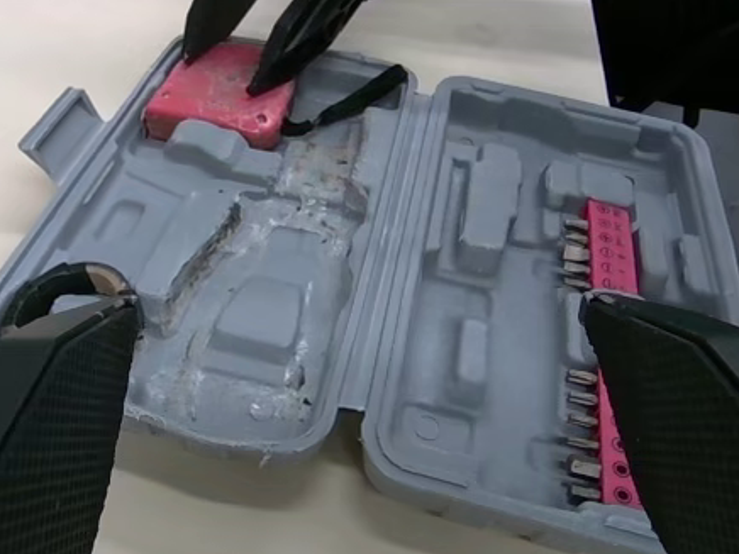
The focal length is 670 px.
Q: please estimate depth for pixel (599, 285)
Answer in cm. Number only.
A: 23.6
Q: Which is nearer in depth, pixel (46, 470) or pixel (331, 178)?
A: pixel (46, 470)
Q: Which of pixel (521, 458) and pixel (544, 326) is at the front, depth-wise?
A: pixel (521, 458)
